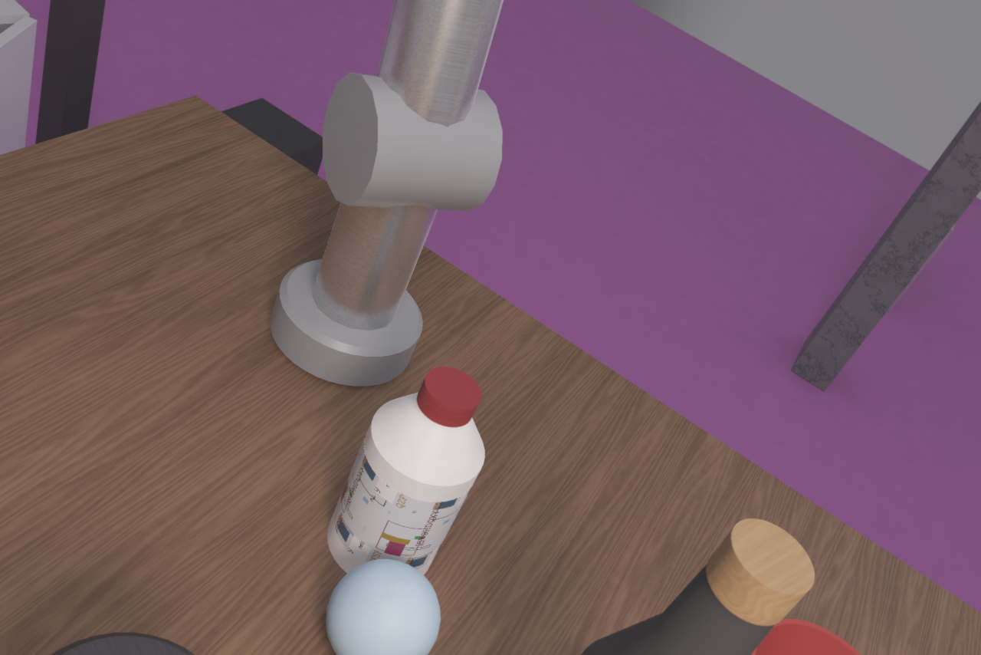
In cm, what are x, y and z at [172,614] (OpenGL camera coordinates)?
(-15.6, -14.1, -48.5)

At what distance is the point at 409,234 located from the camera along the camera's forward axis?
1.985 ft

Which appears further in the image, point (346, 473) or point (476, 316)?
point (476, 316)

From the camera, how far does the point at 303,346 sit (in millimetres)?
635

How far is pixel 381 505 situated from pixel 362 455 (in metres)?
0.03

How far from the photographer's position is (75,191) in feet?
2.31

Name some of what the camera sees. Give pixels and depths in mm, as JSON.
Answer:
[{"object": "bottle", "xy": [410, 475], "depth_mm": 489}]

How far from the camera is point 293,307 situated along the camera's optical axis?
639mm

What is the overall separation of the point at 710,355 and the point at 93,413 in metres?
2.21

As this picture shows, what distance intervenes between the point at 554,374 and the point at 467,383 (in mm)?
254

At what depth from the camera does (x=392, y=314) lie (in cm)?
65.5

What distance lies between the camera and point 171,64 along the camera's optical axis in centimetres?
275.1

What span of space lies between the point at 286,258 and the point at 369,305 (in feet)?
0.43

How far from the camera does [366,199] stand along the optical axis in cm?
56.6

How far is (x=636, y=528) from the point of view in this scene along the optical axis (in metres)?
0.65

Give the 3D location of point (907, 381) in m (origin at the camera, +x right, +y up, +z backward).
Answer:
(1.222, -0.158, -2.901)

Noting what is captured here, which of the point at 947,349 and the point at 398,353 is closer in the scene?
the point at 398,353

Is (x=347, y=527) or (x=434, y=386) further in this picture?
(x=347, y=527)
